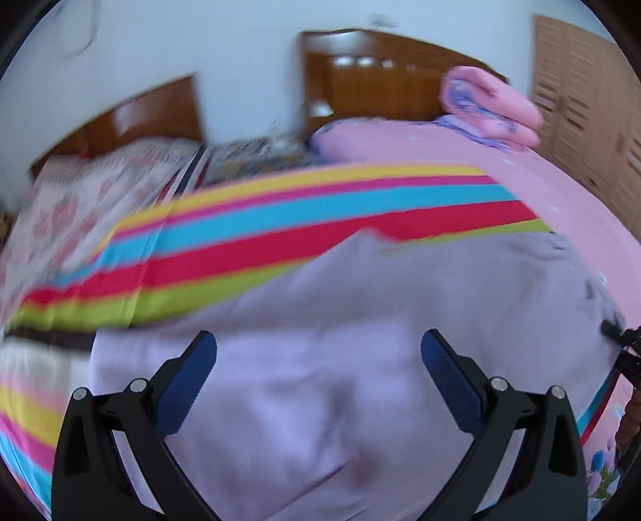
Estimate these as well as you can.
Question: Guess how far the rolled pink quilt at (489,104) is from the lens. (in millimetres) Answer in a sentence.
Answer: Looking through the camera, the rolled pink quilt at (489,104) is about 886 millimetres away.

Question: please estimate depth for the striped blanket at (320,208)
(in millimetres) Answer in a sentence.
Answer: The estimated depth of the striped blanket at (320,208) from the camera is 355 millimetres.

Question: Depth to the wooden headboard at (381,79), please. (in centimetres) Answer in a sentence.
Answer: The wooden headboard at (381,79) is at a depth of 112 centimetres.

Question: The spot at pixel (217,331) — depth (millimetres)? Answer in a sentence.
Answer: The range from the camera to the spot at pixel (217,331) is 202 millimetres.

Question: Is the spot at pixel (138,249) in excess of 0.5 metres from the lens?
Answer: no

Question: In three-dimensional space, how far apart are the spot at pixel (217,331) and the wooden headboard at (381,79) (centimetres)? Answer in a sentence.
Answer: From the spot at pixel (217,331) to the wooden headboard at (381,79) it is 153 centimetres.

